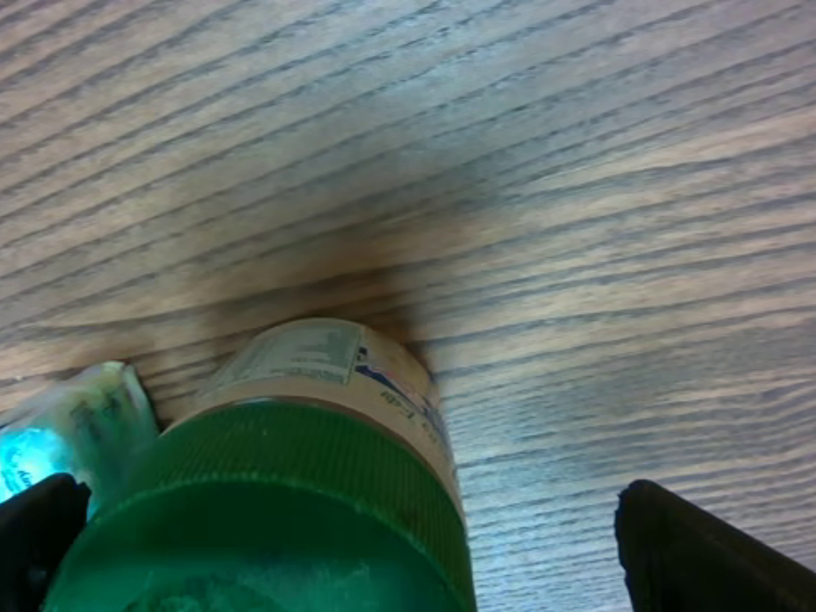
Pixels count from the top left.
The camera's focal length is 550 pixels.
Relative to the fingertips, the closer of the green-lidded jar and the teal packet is the green-lidded jar.
